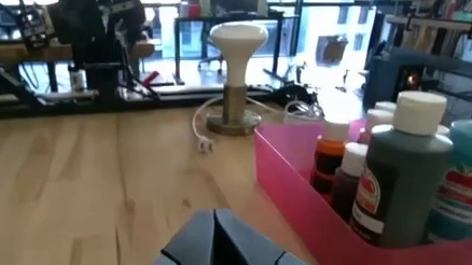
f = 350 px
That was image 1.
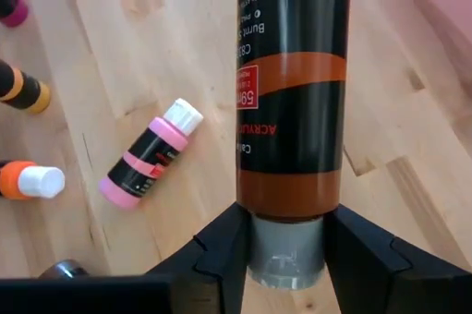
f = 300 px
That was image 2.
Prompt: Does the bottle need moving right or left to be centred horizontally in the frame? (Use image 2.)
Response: right

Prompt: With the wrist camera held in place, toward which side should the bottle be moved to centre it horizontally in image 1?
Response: left

